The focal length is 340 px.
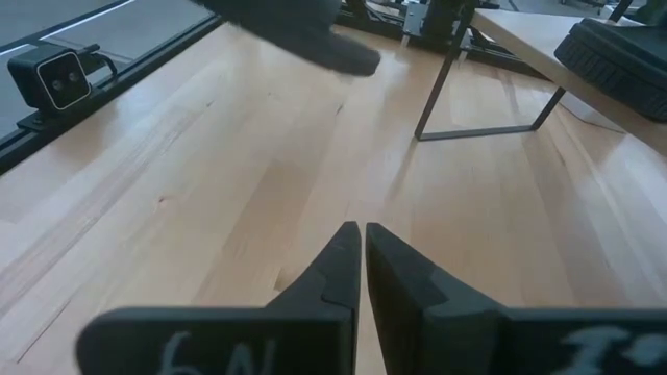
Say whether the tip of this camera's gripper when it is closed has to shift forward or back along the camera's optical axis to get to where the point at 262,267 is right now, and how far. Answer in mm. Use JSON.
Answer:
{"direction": "forward", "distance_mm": 136}

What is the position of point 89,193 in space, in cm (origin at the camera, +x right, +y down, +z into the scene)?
(-19.2, 0.5, 26.4)

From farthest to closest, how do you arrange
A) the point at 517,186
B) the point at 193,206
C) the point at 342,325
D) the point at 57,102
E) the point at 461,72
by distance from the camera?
the point at 461,72, the point at 517,186, the point at 57,102, the point at 193,206, the point at 342,325

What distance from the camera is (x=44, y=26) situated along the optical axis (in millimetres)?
2009

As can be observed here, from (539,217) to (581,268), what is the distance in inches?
2.34

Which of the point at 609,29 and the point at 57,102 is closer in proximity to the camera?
the point at 609,29

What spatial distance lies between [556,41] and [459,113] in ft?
0.65

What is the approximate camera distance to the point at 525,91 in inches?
21.98

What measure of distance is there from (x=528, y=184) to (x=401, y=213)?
171 millimetres

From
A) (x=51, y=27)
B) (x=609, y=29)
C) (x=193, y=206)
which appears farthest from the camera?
(x=51, y=27)

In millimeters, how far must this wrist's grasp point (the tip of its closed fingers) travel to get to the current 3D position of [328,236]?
168

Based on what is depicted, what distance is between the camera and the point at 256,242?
25.9cm

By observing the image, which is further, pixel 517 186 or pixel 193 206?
pixel 517 186

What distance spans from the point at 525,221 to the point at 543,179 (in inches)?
3.50

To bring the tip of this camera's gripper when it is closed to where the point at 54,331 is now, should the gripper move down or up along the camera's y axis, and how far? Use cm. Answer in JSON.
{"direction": "down", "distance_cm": 6.5}

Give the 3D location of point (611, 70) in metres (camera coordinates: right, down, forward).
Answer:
(0.160, -0.067, 0.193)

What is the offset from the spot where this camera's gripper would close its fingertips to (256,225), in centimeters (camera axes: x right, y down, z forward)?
(-7.1, 1.2, 16.2)

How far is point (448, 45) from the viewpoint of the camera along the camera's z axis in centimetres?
59.5

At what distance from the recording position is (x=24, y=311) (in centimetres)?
19.8

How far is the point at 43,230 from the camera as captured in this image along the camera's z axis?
0.773 ft

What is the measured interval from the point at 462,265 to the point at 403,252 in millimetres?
222

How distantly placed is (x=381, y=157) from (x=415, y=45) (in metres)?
0.35

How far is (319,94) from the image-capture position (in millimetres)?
435

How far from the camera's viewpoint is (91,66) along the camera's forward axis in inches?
13.30

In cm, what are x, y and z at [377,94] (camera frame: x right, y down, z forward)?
(6.1, -12.7, 46.2)

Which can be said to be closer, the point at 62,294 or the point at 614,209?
the point at 62,294

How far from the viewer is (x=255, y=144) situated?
34.2cm
